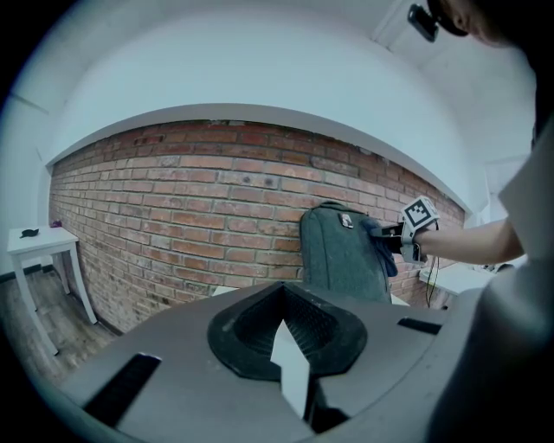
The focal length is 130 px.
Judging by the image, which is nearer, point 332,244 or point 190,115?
point 332,244

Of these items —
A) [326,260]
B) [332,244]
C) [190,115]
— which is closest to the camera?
[326,260]

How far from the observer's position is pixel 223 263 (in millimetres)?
476

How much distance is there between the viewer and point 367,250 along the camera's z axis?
0.330 meters

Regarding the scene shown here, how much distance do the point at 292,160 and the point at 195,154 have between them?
401 mm

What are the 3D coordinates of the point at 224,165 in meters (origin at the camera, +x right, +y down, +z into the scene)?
(-0.210, -0.211, 0.465)

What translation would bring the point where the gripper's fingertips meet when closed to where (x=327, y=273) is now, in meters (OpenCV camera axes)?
(0.109, 0.075, 0.174)

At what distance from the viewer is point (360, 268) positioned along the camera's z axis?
0.288 m

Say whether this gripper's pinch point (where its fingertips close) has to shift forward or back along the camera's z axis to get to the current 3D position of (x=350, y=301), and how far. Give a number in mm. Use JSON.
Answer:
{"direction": "back", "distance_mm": 38}

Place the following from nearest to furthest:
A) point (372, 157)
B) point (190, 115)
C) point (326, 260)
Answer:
point (326, 260) < point (190, 115) < point (372, 157)

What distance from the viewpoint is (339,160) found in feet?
1.692

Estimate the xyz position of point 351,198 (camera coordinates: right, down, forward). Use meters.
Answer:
(0.326, -0.094, 0.529)

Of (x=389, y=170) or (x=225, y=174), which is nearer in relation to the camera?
(x=225, y=174)

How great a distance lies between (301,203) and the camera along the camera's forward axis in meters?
0.504

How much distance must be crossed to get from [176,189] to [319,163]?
606 mm

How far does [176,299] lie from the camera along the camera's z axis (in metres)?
0.454

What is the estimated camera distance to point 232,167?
1.538 ft

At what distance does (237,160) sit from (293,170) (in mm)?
222

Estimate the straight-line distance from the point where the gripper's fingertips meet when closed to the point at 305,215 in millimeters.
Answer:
332

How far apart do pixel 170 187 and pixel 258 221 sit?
40.3 centimetres

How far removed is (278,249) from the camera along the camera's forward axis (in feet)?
1.639

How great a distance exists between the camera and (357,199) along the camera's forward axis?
1.750 ft

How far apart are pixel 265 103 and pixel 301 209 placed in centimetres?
39.8

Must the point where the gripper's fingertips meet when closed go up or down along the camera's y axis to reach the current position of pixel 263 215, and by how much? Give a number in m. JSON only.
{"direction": "up", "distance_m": 0.068}

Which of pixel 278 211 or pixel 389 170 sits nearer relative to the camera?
pixel 278 211

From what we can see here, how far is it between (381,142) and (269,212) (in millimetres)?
542

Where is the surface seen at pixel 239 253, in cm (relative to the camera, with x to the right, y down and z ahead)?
(-15.1, 13.0, 48.3)
